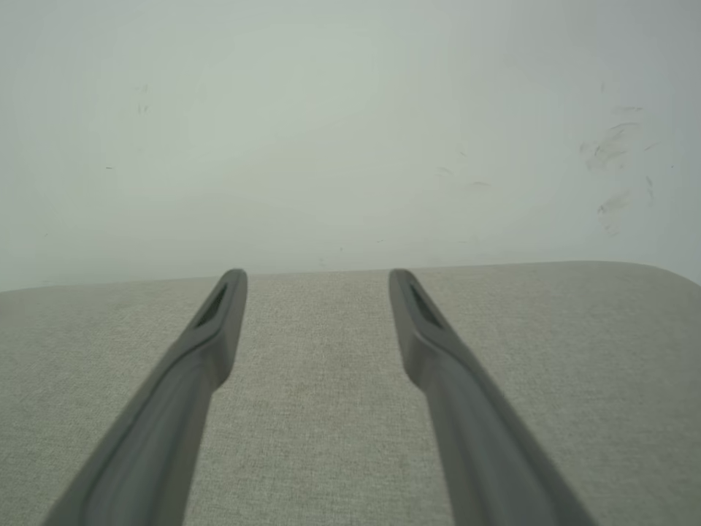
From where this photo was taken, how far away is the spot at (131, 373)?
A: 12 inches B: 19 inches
A
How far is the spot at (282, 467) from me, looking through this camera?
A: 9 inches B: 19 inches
A
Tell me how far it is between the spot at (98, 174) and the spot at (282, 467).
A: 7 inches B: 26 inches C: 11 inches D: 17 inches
B
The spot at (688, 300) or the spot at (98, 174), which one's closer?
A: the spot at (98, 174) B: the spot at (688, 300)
B
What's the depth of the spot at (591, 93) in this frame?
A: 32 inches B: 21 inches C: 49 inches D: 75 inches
B
